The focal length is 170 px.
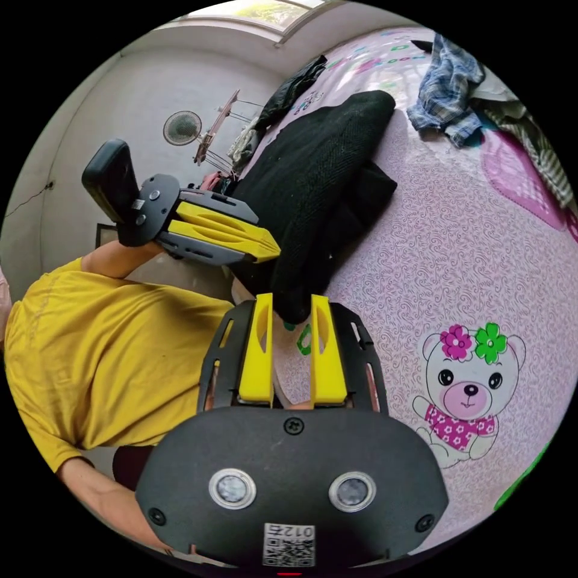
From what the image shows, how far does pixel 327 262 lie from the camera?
0.234 m

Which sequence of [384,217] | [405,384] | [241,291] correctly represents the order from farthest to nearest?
[241,291]
[384,217]
[405,384]

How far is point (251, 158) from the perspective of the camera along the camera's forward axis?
39.72 inches

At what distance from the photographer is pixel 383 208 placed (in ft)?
0.664

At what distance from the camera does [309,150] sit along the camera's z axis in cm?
20.1

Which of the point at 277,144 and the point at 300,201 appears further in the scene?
the point at 277,144

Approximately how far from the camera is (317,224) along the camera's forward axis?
18.7 centimetres

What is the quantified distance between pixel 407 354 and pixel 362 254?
0.476ft

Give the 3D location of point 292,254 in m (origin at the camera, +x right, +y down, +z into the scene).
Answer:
(0.003, -0.046, 0.193)

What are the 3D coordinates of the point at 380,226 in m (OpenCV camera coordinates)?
(0.127, -0.095, 0.205)

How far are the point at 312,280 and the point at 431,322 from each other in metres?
0.161

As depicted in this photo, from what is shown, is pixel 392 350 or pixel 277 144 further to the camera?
pixel 277 144

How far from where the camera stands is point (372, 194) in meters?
0.184

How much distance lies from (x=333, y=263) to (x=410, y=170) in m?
0.191

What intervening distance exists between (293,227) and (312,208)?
1.24 inches

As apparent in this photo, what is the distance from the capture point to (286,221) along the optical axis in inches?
8.08

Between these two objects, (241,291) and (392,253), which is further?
(241,291)

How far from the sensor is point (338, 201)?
18.5 centimetres

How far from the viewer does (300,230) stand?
186 millimetres

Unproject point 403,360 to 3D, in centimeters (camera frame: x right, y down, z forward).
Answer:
(12.7, 7.4, 15.5)

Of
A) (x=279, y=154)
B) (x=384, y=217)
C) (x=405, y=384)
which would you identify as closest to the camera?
(x=405, y=384)

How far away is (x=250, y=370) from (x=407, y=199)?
0.261m

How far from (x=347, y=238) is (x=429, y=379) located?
19.9cm
